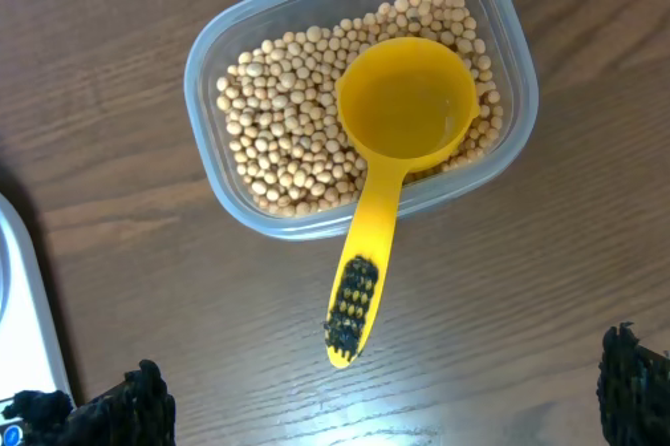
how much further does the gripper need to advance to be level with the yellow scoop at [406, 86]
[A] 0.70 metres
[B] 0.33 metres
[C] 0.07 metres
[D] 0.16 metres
[D] 0.16 metres
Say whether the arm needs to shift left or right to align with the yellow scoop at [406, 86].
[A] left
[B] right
[B] right
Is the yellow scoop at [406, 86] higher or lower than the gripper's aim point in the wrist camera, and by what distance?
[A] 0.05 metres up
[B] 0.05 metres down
[A] 0.05 metres up
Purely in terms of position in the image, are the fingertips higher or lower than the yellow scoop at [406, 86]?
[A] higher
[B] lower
[B] lower
